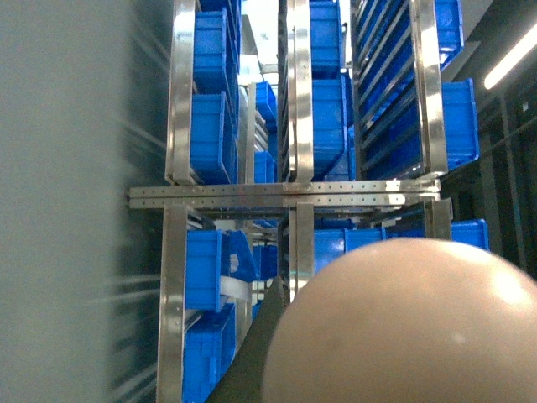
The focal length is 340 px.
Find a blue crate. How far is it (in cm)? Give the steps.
Location: (207, 247)
Endpoints: (206, 309), (209, 230)
Apparent span = sqrt((209 - 206)^2 + (309 - 230)^2) = 79 px
Physical span ≈ 33.8 cm
Distance = focal length * physical span / apparent span = 340 * 33.8 / 79 = 145.5 cm
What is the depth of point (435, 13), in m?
1.559
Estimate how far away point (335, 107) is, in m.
1.504
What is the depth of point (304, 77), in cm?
151.0
